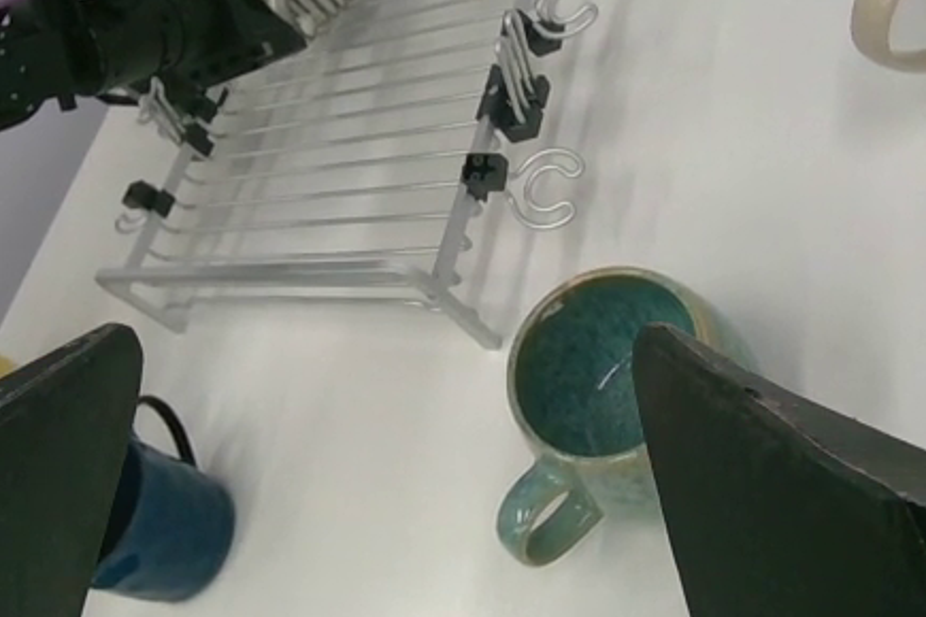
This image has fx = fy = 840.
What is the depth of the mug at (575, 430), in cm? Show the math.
Actual size ≈ 13.5 cm
Edge pixels: (501, 537), (678, 284)
Size in the image = √((678 − 501)² + (537 − 284)²) = 309 px
Distance = focal length × actual size / size in the image = 840 × 13.5 / 309 = 36.7 cm
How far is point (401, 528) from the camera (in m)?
0.469
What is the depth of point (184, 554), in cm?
50.8
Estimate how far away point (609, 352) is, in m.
0.407
